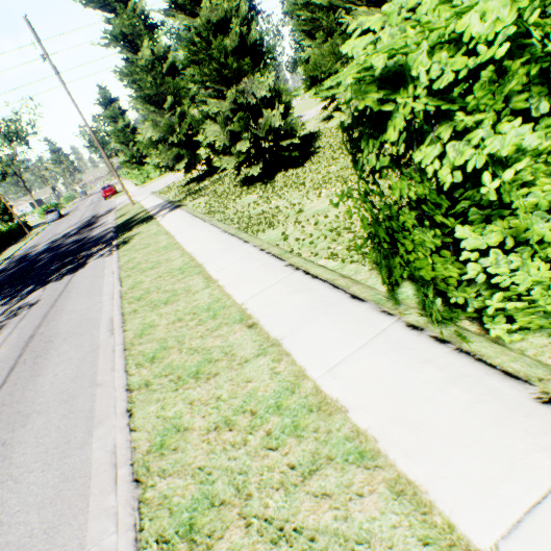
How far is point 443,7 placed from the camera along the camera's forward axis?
1.86 metres

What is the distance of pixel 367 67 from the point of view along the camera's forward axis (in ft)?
7.19

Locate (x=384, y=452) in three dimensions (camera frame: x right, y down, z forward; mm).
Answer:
(815, 1323, 2562)

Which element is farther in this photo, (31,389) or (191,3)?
(191,3)

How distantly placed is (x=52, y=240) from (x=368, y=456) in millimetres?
29360

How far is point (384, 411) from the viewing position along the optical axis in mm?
2845

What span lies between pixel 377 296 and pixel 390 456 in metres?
2.03

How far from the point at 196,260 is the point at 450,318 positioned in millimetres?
5802

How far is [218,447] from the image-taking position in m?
3.14

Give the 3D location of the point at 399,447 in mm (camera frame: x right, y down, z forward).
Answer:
(922, 1281, 2559)

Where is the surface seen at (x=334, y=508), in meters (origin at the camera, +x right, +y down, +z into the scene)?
(0.40, 1.60, 2.36)

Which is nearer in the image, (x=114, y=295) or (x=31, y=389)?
(x=31, y=389)

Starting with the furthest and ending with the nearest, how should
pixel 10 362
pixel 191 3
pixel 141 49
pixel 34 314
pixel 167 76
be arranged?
pixel 167 76
pixel 141 49
pixel 191 3
pixel 34 314
pixel 10 362

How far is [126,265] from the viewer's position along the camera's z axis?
33.0 ft

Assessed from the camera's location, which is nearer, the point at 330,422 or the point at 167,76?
the point at 330,422

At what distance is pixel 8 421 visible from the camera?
5090mm

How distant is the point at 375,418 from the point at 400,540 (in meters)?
0.85

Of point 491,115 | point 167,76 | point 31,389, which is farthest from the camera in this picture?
point 167,76

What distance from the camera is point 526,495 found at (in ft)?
6.76

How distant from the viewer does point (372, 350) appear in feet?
11.4

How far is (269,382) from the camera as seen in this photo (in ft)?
11.8

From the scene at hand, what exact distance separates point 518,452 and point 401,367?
1042 mm

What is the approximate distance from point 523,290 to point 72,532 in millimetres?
4348
